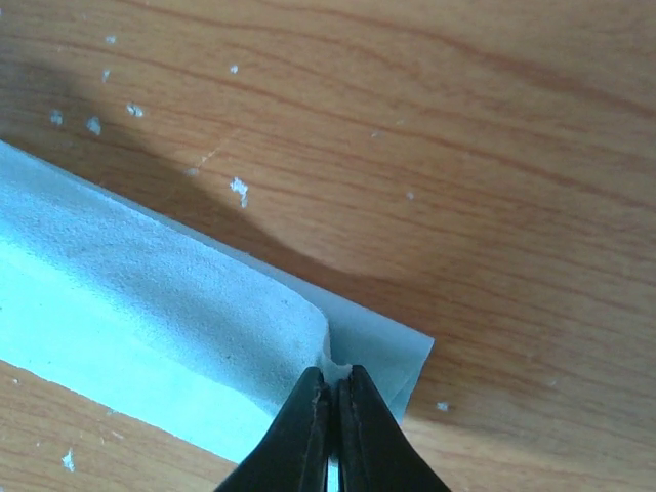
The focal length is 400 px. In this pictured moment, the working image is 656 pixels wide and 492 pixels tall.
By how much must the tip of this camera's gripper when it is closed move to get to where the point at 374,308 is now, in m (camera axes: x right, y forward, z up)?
(0.010, 0.004, 0.017)

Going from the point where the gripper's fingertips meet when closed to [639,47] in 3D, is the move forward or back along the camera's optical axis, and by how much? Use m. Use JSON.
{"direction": "back", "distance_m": 0.018}

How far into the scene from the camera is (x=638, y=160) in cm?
8.1

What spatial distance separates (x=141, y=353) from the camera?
0.379ft

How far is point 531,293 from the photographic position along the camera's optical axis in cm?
9.1

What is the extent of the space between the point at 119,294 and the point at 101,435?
2.11 inches

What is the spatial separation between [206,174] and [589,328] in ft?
0.322

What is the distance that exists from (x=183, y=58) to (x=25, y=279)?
8.2 centimetres

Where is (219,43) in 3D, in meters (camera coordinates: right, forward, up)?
(-0.026, 0.096, 0.048)

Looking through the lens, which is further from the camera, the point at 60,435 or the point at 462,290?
the point at 60,435

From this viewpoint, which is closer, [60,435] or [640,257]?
[640,257]

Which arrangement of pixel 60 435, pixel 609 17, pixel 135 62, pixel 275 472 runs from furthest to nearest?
pixel 60 435 → pixel 135 62 → pixel 609 17 → pixel 275 472

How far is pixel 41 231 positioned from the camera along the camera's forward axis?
0.110 m

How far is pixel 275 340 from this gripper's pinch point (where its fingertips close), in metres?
0.019

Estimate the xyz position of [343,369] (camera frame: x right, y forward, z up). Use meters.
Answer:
(0.004, 0.090, -0.028)

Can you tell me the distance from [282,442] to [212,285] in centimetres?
5.5

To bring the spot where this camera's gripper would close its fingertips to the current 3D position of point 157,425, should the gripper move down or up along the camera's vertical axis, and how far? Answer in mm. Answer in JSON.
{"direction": "down", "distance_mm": 22}

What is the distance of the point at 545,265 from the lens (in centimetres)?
8.9

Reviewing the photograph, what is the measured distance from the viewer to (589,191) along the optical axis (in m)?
0.084

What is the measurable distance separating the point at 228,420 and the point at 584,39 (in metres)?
0.126

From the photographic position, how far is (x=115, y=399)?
0.122 meters

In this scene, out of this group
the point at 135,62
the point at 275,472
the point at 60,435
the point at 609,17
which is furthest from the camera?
the point at 60,435

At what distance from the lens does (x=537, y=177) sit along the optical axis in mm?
86

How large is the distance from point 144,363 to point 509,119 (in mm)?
115

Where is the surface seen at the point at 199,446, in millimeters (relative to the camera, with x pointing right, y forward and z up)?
(-38, 118, -60)

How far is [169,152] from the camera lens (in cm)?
10.4

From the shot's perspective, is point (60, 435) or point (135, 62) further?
point (60, 435)
